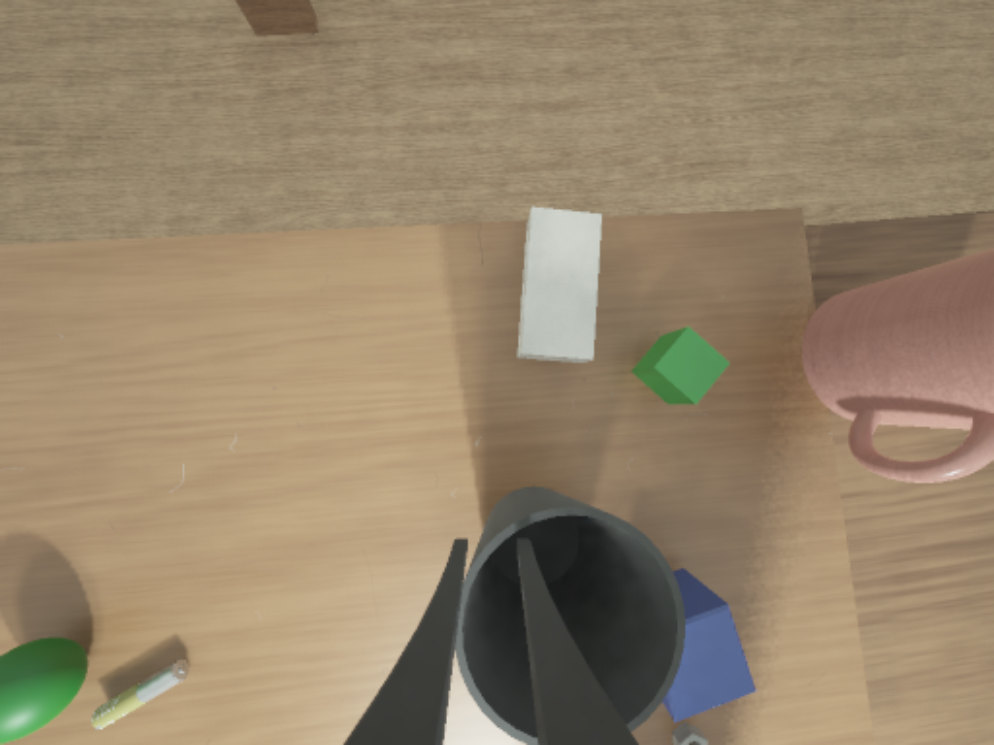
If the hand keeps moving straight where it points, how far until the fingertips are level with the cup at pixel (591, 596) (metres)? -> 0.048 meters
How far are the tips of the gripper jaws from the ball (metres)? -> 0.228 meters
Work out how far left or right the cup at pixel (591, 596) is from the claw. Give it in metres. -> right: 0.049 meters
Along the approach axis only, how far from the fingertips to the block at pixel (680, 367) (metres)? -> 0.065 meters
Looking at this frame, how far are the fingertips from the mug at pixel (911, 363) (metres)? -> 0.215 meters
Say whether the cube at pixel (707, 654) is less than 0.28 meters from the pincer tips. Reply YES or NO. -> YES
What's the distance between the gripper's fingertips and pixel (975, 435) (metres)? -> 0.213 meters
